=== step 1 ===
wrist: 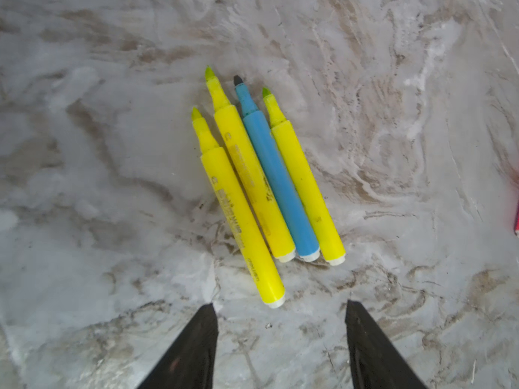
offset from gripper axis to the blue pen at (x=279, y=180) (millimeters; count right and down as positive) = -2, -11
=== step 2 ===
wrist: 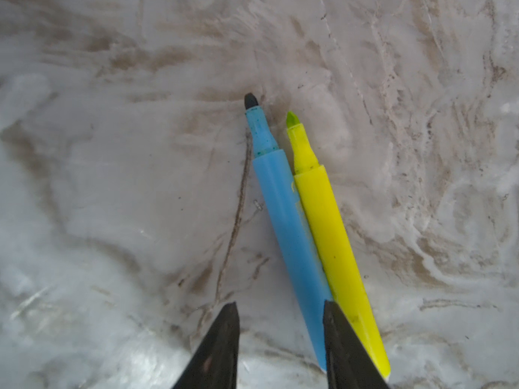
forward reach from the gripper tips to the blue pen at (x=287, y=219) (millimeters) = 28
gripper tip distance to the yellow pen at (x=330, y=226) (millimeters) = 41
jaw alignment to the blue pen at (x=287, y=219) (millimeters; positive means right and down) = 2, -23
